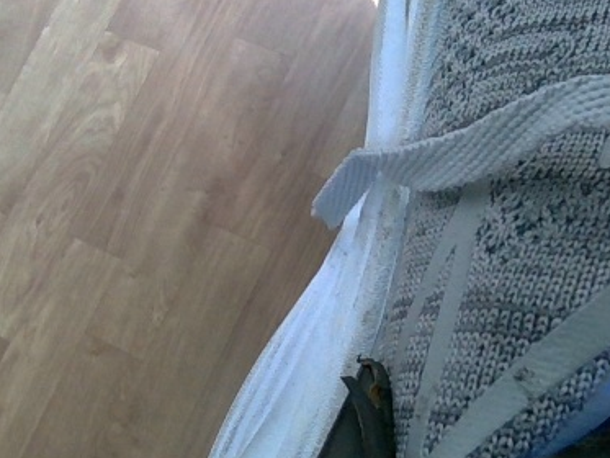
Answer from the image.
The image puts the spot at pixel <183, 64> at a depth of 75.4 centimetres.
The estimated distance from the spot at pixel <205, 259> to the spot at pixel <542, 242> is 65.4 centimetres.
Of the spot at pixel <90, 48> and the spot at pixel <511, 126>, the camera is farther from the spot at pixel <90, 48>.
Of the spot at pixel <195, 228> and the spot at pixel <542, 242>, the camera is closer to the spot at pixel <542, 242>.
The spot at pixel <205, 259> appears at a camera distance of 71.2 centimetres.
